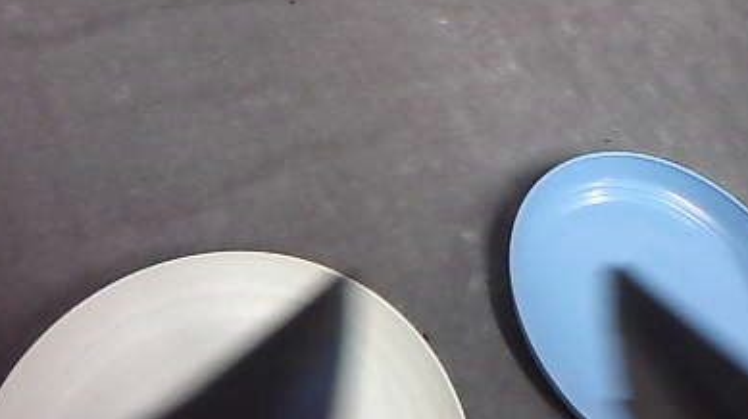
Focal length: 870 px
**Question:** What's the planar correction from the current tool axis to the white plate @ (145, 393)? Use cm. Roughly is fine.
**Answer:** Move the gripper 15 cm to the left and 19 cm down.

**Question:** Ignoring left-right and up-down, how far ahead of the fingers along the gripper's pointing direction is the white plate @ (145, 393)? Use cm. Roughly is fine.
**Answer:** 21 cm forward.

